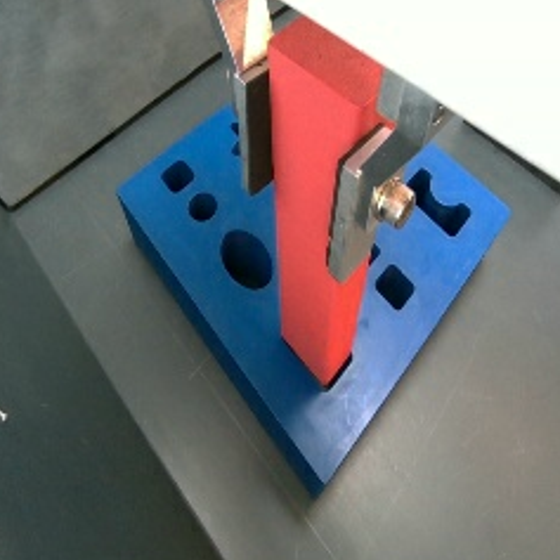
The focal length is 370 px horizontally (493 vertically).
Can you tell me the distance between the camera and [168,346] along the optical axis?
0.296 metres

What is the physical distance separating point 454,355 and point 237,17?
26.2 centimetres

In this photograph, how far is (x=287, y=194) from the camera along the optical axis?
161mm

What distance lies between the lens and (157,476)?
0.242 meters

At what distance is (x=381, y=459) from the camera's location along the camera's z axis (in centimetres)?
26.7

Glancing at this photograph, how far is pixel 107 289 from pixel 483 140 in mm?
403

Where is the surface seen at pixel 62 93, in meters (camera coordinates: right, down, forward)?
(-0.210, -0.136, 0.356)

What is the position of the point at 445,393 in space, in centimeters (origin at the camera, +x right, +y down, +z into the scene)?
(13.0, 6.7, 28.9)

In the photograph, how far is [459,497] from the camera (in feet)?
0.846

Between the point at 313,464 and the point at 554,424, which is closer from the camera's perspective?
the point at 313,464

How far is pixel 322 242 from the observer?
0.519 ft

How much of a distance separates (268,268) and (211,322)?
62mm

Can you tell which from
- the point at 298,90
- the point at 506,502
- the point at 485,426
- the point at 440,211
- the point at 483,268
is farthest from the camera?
the point at 483,268

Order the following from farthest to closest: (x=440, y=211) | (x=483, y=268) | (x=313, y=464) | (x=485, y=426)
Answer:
(x=483, y=268) → (x=440, y=211) → (x=485, y=426) → (x=313, y=464)

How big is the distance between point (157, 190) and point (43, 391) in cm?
14.1

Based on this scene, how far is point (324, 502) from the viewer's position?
253 mm

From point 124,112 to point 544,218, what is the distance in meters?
0.437

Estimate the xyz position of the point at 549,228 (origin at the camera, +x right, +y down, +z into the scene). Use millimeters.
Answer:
(265, -38, 362)

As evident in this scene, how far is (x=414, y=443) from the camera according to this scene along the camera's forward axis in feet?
0.894

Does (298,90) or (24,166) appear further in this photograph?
(24,166)

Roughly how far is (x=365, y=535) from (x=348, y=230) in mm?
190

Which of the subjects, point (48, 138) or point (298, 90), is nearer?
point (298, 90)

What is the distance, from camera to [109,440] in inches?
8.79
